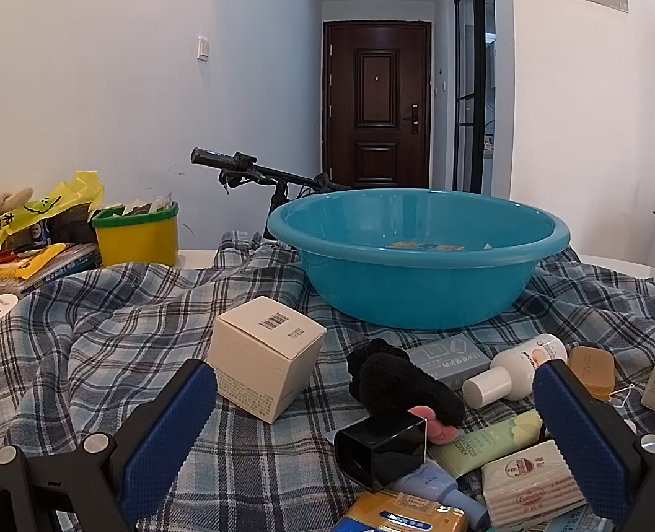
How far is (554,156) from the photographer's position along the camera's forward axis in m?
1.419

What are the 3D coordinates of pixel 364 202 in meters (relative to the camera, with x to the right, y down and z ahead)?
(0.055, -0.096, 0.566)

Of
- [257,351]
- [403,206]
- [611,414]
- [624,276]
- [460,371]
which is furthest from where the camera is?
[403,206]

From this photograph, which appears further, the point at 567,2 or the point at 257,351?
the point at 567,2

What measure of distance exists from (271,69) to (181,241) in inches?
54.90

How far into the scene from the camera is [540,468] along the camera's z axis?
0.138 m

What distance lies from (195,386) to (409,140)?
4277 millimetres

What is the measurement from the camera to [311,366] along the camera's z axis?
26.4 cm

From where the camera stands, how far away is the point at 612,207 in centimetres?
143.9

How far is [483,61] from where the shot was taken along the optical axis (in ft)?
7.020

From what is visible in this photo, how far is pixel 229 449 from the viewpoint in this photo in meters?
0.203

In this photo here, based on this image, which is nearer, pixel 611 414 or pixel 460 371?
pixel 611 414

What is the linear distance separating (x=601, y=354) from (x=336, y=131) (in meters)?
4.161

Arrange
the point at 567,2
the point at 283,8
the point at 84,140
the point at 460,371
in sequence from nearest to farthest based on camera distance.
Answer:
the point at 460,371
the point at 84,140
the point at 567,2
the point at 283,8

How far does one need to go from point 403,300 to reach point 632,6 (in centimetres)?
200.5

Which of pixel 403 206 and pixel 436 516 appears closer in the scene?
pixel 436 516

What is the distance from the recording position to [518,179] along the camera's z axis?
58.53 inches

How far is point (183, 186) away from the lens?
127.0cm

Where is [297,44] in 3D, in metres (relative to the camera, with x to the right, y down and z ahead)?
(-0.291, -1.765, 2.687)

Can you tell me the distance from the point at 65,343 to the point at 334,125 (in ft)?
13.547

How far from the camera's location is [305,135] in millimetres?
3255

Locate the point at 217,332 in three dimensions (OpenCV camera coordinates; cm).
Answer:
(-7.1, 4.3, 23.6)

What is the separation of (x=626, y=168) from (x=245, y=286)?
1.834 meters
